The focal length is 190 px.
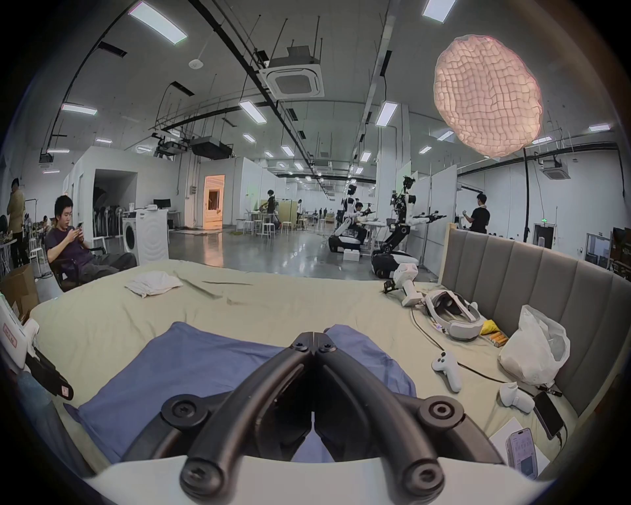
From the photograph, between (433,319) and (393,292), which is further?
(393,292)

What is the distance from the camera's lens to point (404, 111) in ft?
15.125

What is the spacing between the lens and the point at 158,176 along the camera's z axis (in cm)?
486.3

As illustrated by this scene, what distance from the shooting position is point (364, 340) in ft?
1.563

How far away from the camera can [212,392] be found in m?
0.270

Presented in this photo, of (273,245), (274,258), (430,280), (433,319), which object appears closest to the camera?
(433,319)

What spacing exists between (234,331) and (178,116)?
769.3 cm

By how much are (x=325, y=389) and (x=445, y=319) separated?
74.9 centimetres

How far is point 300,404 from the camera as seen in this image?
77 mm

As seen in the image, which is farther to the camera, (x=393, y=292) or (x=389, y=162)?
(x=389, y=162)

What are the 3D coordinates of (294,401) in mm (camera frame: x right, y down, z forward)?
(-10, 73, 72)

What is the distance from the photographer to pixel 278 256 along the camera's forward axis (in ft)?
11.123

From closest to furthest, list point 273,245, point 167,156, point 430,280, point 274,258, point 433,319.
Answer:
point 433,319, point 430,280, point 274,258, point 273,245, point 167,156

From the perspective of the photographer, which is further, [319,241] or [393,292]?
[319,241]

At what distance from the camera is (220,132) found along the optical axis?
555.5cm

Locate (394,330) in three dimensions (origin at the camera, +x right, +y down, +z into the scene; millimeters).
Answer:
(263, 259, 553)

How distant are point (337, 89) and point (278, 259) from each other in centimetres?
520.9

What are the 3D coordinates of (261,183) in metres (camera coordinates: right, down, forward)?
(-2.189, -2.796, 7.040)

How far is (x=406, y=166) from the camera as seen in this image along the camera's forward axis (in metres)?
3.330

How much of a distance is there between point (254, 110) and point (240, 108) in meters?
0.642

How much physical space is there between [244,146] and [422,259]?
24.638 feet

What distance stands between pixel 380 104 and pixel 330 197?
3.808m

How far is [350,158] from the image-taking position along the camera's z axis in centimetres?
684.7
